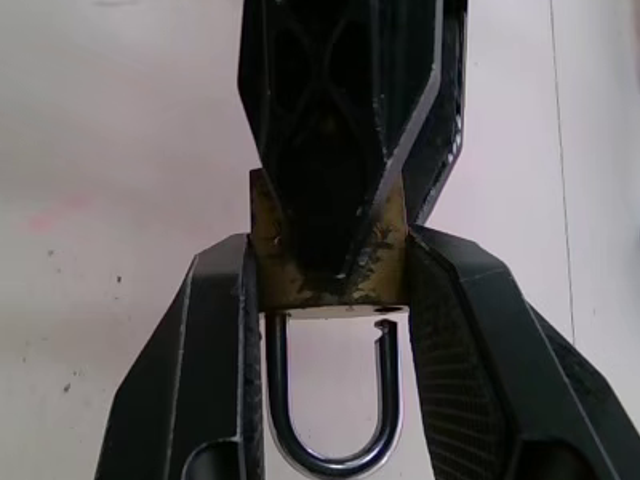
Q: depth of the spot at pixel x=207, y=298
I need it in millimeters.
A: 76 millimeters
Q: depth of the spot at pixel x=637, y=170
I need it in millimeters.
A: 374 millimeters
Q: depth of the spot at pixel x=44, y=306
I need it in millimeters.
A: 141 millimeters
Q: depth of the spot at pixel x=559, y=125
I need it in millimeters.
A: 325 millimeters
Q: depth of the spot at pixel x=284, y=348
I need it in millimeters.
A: 96 millimeters
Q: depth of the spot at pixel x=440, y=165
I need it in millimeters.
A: 109 millimeters
